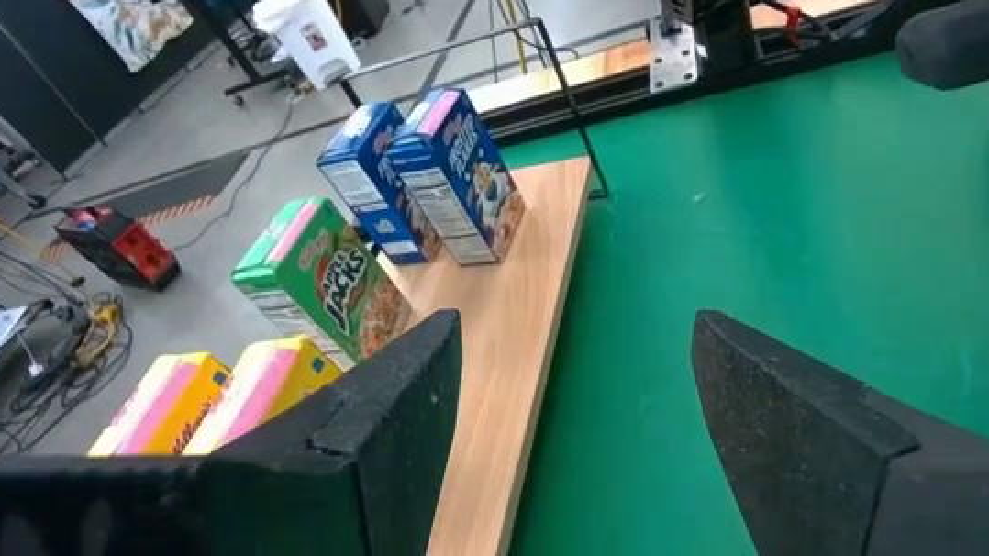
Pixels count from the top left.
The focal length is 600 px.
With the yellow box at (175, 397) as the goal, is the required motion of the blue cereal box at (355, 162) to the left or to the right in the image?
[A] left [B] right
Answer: A
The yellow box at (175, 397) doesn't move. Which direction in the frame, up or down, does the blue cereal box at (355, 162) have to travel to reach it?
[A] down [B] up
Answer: A
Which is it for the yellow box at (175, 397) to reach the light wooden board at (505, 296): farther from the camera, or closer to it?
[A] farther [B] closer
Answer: A
